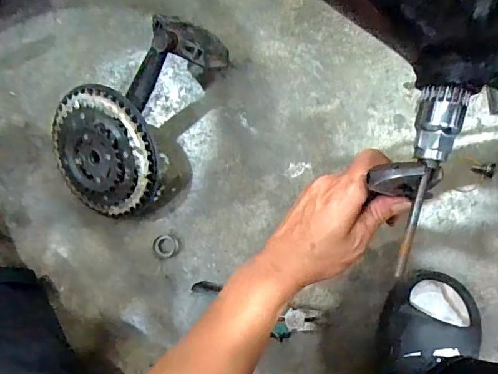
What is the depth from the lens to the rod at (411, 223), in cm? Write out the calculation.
Edges: (427, 166), (397, 278)
Actual size across the line of sight ≈ 8.5 cm
Size in pixels = √((427 − 397)² + (278 − 166)²) = 116 px
Focal length ≈ 420 px
Depth = focal length × actual size ÷ size in pixels = 420 × 8.5 ÷ 116 = 30.8 cm
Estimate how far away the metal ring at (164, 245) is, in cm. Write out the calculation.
Edges: (152, 246), (180, 246)
Actual size across the line of sight ≈ 4.1 cm
Size in pixels = 180 − 152 = 28 px
Depth = focal length × actual size ÷ size in pixels = 420 × 4.1 ÷ 28 = 61.5 cm
